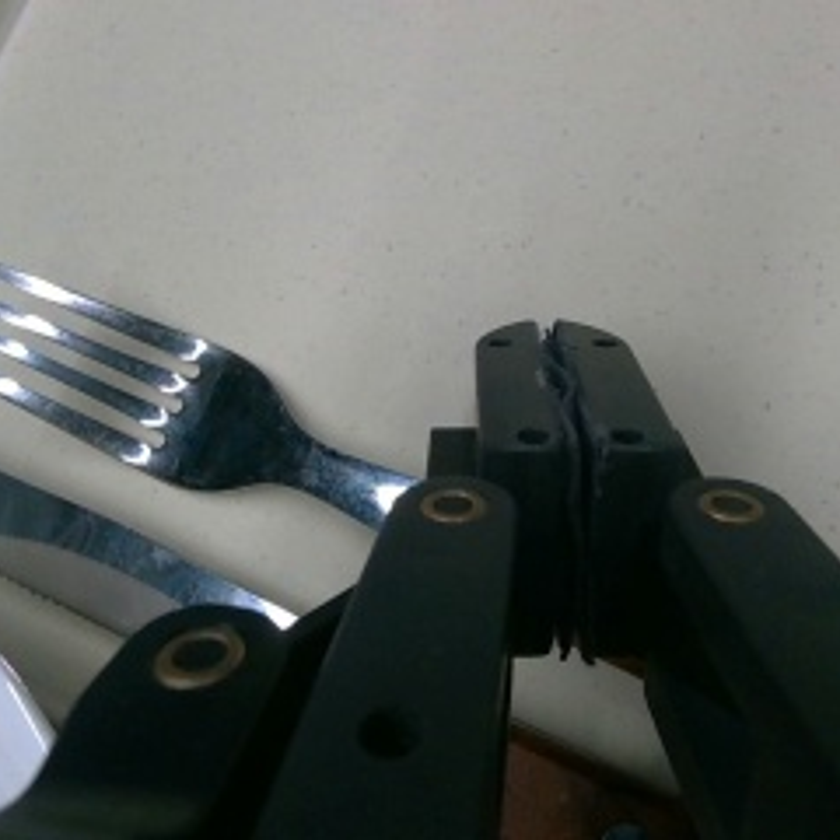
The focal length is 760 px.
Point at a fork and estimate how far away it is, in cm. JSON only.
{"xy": [208, 432], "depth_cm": 12.5}
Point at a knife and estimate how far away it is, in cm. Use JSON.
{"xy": [75, 554], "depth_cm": 12.5}
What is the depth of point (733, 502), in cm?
7.6
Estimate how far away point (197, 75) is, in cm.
15.0
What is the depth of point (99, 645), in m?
0.120
